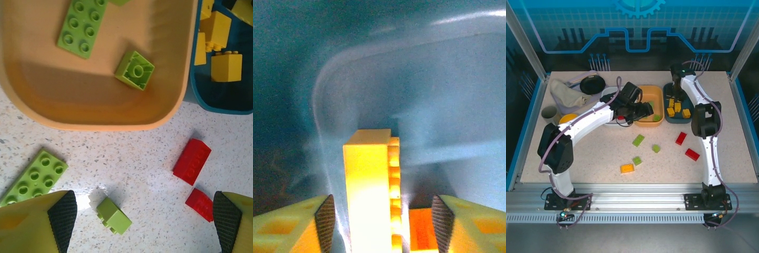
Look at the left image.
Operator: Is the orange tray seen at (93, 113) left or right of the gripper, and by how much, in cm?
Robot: left 5.2 cm
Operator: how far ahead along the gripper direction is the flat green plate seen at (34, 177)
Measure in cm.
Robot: 8.5 cm
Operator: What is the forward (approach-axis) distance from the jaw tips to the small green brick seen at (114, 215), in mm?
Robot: 92 mm
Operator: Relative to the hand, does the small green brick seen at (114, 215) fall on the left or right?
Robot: left
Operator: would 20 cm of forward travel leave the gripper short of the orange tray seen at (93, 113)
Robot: no
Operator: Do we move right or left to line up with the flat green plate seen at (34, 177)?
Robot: left
